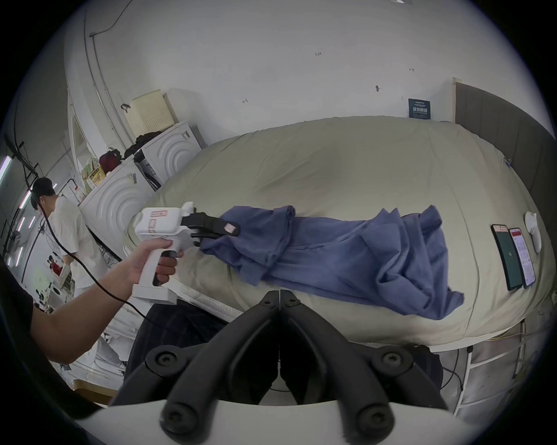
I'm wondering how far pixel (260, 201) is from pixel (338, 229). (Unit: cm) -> ~23.2 cm
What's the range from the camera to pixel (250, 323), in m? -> ~0.069 m
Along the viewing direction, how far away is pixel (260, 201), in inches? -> ~17.3 in
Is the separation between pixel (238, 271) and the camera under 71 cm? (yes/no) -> yes
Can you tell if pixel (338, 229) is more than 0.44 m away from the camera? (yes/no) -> no
